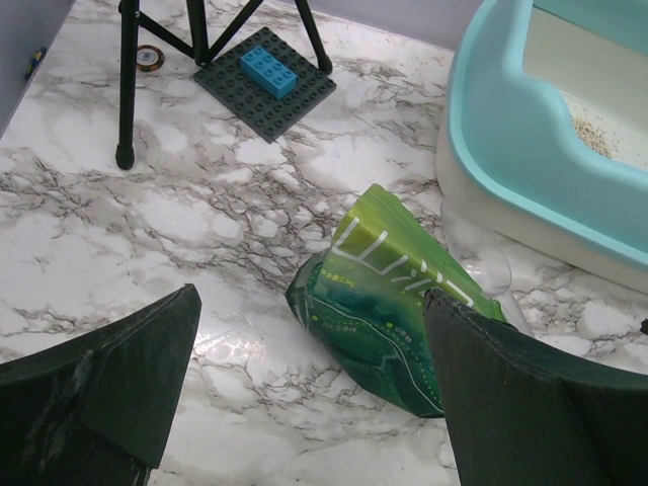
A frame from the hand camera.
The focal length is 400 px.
- What depth would a depth sensor at the camera report for the point at (247, 419), in inches?
= 14.5
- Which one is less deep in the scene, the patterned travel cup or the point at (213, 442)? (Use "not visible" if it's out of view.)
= not visible
